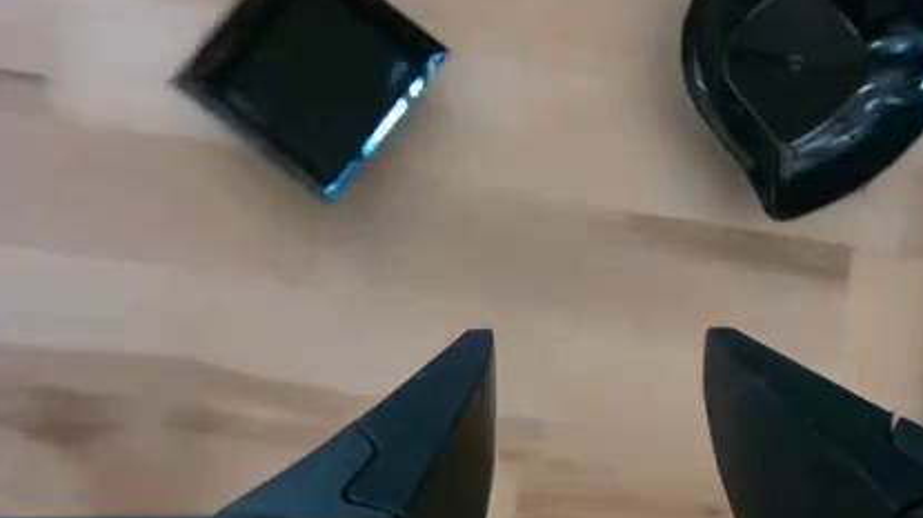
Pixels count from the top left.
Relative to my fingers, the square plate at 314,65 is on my left.
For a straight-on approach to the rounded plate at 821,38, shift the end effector 77 mm right and 36 mm up.
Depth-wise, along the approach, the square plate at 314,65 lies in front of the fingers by 140 mm.
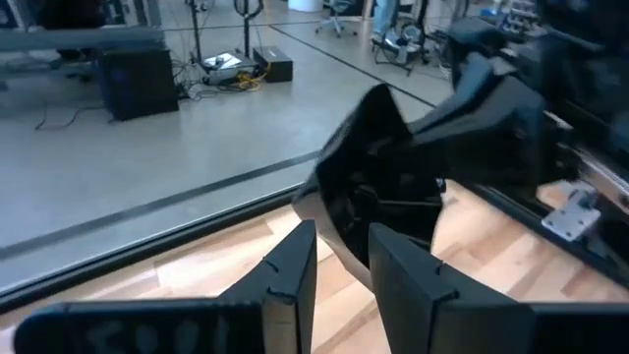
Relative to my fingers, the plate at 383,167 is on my right.
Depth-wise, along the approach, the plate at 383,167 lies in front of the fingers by 74 mm.
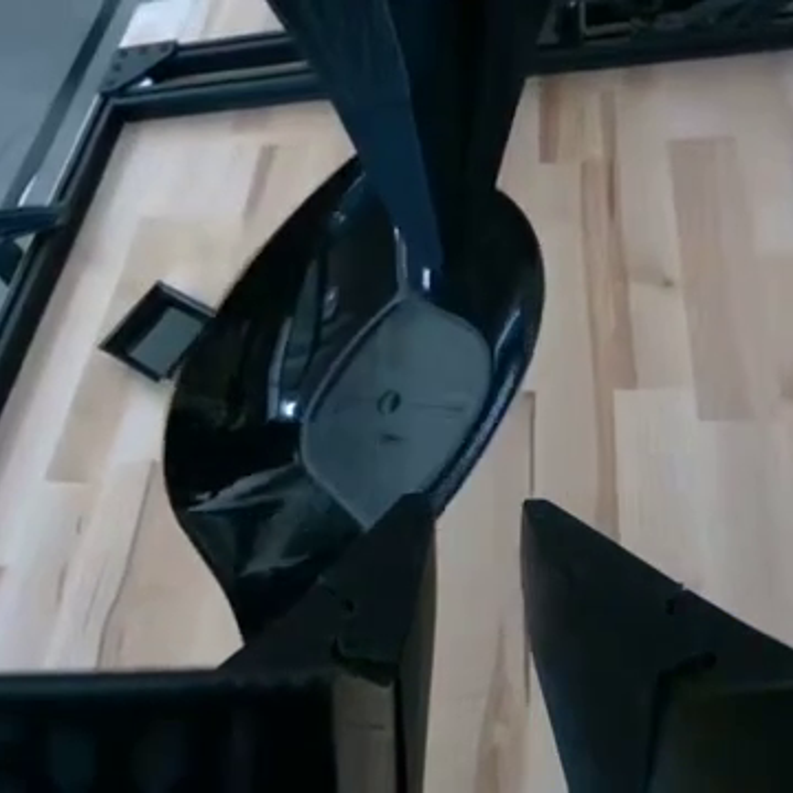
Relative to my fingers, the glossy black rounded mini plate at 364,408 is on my left.
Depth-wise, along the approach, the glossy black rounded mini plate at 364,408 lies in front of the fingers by 42 mm.
